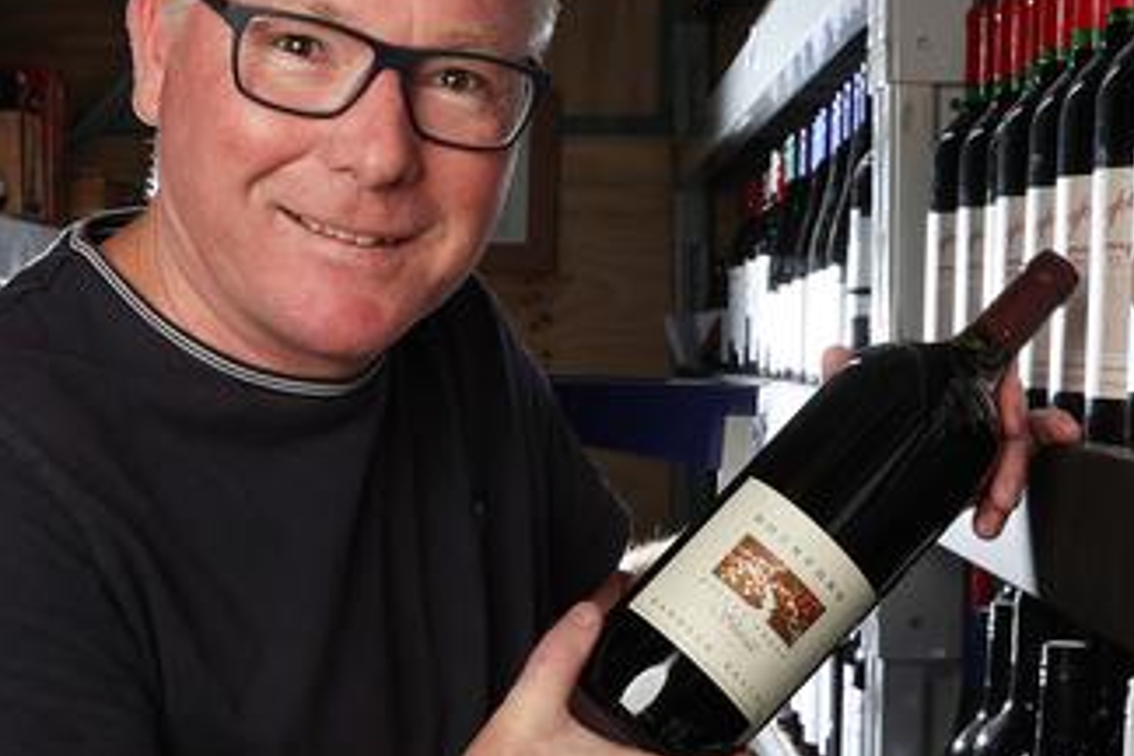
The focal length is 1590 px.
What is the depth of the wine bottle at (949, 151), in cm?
130.9
